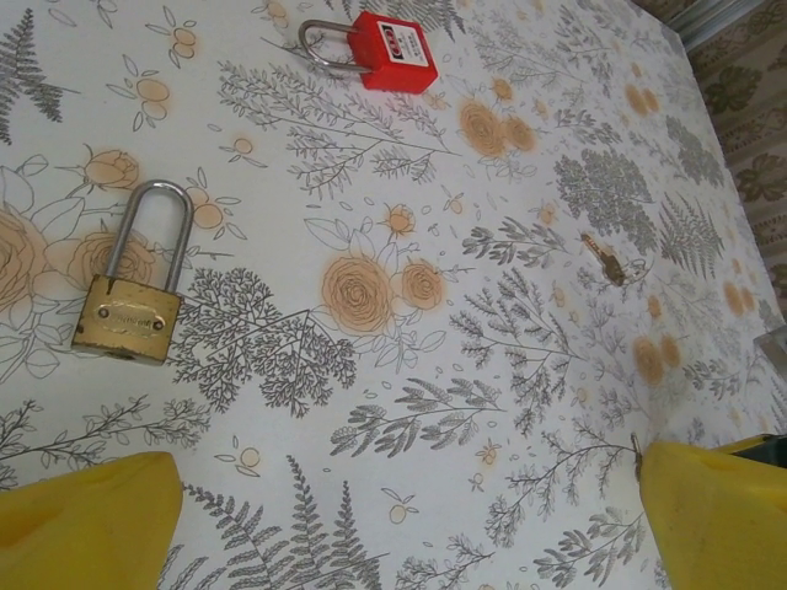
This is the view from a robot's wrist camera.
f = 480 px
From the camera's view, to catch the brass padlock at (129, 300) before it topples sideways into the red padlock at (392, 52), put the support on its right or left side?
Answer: right
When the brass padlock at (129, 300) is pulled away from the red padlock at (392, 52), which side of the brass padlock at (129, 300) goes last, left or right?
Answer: right
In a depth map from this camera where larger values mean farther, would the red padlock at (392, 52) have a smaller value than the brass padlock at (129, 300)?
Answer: no
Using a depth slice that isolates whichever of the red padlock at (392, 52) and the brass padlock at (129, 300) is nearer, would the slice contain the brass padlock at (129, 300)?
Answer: yes
